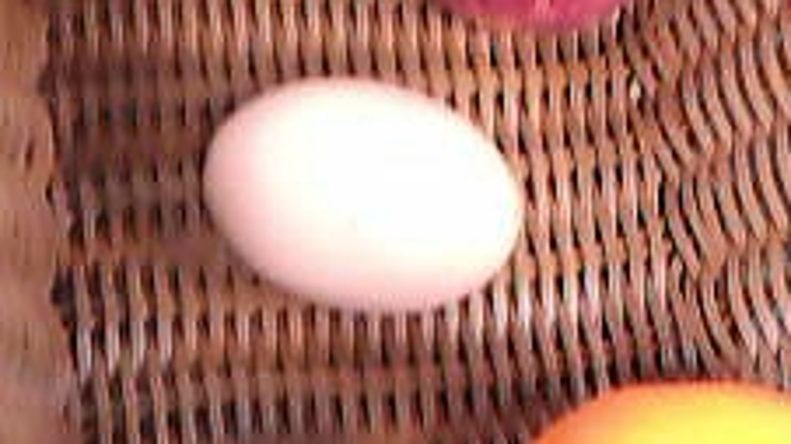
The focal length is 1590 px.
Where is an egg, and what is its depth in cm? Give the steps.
Position in the image: (355, 194)
Endpoints: (209, 165), (521, 227)
Apparent span = √((521 − 209)² + (227 − 165)²) = 318 px
Physical span ≈ 5.9 cm
Depth = focal length × physical span ÷ apparent span = 1590 × 5.9 ÷ 318 = 29.5 cm
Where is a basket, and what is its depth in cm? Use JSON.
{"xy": [85, 386], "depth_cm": 30.1}
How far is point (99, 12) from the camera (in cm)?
33.0
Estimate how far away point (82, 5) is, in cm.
33.0
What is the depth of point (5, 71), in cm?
30.3
